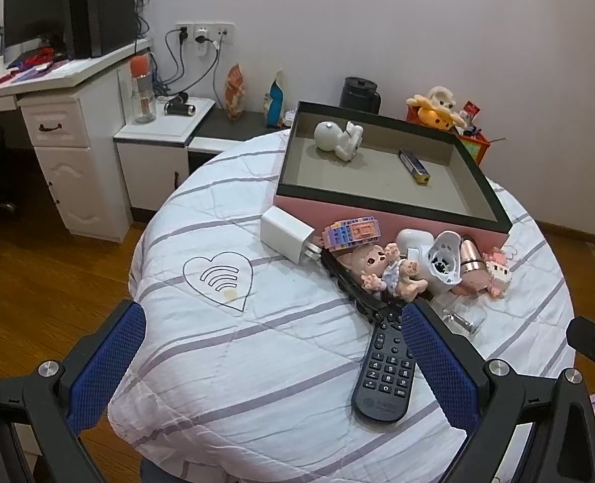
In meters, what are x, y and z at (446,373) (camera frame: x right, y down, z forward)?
(0.045, 0.040, 0.079)

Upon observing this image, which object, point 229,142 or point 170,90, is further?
point 170,90

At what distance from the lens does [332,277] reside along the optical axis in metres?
0.298

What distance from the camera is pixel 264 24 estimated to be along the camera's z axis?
99.0 centimetres

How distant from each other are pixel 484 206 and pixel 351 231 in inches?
9.15

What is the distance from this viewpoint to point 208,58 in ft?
3.574

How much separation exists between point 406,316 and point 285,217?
0.202 metres

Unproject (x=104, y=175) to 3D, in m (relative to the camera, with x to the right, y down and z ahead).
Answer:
(-0.699, -0.230, 0.950)

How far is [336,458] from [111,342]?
0.183 meters

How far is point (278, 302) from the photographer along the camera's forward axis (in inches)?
10.65

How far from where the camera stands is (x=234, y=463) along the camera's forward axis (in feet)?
0.600

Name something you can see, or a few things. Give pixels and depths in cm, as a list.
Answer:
- white charger plug (286,232): 29.0 cm

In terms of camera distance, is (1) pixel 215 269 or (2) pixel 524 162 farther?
(2) pixel 524 162

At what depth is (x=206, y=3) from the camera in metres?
0.920

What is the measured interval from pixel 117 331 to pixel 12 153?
2470 millimetres

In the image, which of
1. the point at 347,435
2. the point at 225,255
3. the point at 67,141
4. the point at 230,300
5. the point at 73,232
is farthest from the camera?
the point at 73,232

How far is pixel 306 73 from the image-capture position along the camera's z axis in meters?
1.131

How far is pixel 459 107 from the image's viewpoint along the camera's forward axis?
3.849ft
